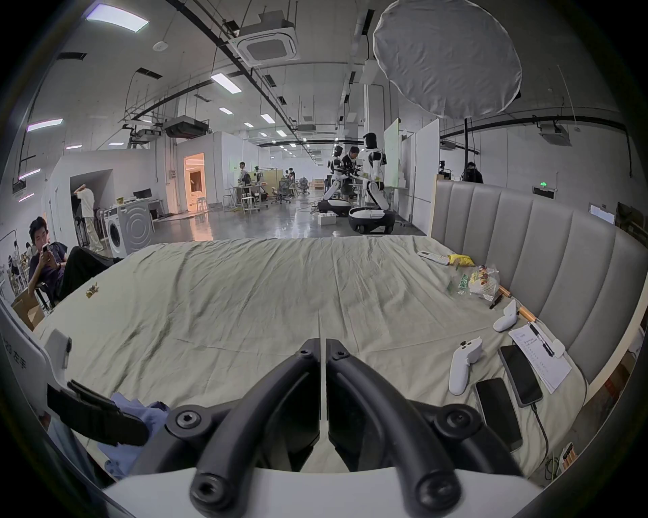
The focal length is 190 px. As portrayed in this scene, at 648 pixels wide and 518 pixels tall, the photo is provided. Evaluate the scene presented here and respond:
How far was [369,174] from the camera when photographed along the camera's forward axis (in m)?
2.555

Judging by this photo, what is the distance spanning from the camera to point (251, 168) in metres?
6.591

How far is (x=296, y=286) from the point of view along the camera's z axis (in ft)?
1.883

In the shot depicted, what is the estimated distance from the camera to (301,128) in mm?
6449

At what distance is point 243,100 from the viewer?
4971 mm

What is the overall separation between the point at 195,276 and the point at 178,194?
793.8 cm

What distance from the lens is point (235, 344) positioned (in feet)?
1.159

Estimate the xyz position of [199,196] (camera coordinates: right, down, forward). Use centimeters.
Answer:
(-494.9, -249.2, 629.2)

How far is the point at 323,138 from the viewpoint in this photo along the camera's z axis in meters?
6.661

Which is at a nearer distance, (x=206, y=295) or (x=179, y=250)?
(x=206, y=295)

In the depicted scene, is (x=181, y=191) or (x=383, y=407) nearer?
(x=383, y=407)

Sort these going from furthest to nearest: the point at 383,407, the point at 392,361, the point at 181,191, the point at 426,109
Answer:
the point at 181,191 → the point at 426,109 → the point at 392,361 → the point at 383,407

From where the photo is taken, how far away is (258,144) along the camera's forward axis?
6.479 metres

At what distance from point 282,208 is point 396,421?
18.662ft

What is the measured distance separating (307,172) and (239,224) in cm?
393.2

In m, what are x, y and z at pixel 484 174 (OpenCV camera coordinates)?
(5.933, -3.160, 4.996)

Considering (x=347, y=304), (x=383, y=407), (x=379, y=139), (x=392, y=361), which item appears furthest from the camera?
(x=379, y=139)

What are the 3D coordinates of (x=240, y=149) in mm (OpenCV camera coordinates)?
(-3437, -4535, 6576)

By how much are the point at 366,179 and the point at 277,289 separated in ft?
8.347

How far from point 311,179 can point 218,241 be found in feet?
21.061

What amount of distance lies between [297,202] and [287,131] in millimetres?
3304

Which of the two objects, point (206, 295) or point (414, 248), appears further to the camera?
point (414, 248)

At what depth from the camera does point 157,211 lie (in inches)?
206.14
